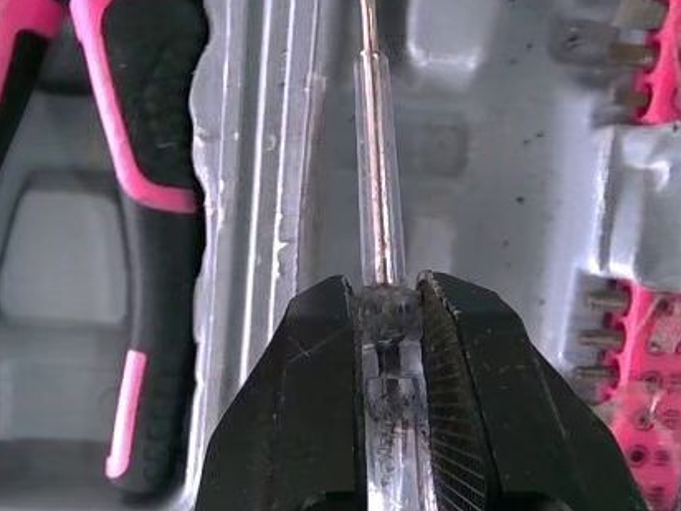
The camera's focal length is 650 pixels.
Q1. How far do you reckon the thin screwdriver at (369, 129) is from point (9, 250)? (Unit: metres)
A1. 0.073 metres

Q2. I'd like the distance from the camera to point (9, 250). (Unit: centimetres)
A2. 12.2 centimetres

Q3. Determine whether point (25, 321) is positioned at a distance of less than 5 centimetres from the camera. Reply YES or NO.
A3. NO

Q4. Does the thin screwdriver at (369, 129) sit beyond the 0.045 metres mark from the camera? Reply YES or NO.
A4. YES

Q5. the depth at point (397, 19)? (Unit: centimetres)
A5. 11.7 centimetres

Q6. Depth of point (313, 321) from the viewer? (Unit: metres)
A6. 0.082 metres

